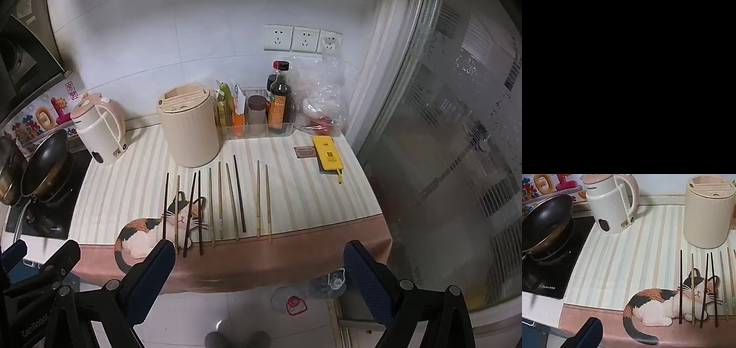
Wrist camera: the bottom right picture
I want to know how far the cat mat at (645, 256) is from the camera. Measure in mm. Seen from the camera, the cat mat at (645, 256) lies at a depth of 510 millimeters.
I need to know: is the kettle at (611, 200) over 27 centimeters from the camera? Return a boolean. True
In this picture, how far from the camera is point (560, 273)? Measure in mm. Point (560, 273) appears at a camera distance of 543 millimeters.
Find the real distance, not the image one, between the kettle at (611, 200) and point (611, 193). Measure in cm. The estimated distance from point (611, 193) to the kettle at (611, 200) is 2.3 centimeters.
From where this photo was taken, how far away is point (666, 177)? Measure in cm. From the viewpoint of this photo, point (666, 177) is 55.3 centimeters away.
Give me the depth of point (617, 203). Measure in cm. Measured from the camera, point (617, 203) is 51.8 centimeters away.
